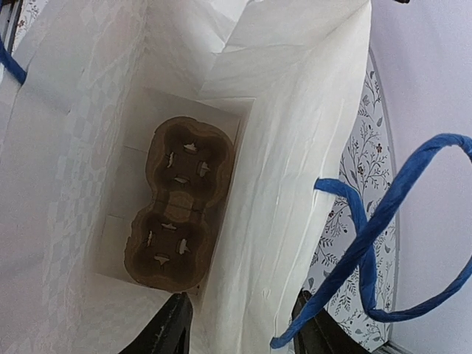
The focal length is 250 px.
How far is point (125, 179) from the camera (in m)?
0.320
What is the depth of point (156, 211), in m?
0.291
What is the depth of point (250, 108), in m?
0.307
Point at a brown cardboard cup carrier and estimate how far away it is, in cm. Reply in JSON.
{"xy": [180, 211], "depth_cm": 29.8}
